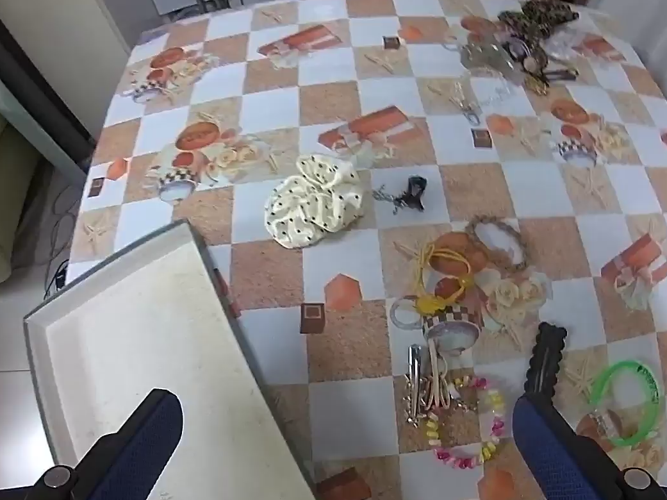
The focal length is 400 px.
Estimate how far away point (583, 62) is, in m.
0.417
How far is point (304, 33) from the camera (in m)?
0.442
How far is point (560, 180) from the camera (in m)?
0.356
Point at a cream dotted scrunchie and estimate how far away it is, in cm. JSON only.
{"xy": [317, 200], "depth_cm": 33.1}
